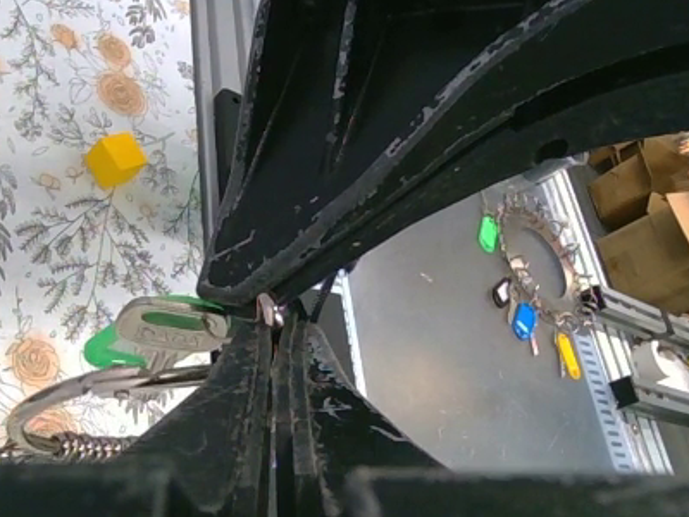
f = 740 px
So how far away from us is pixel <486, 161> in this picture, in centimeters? 16.0 cm
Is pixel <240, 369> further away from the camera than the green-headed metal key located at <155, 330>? nope
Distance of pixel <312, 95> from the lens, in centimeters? 16.7 cm
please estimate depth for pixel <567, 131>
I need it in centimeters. 16.0 cm
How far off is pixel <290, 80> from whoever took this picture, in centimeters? 17.1 cm
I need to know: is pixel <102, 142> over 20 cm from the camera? yep
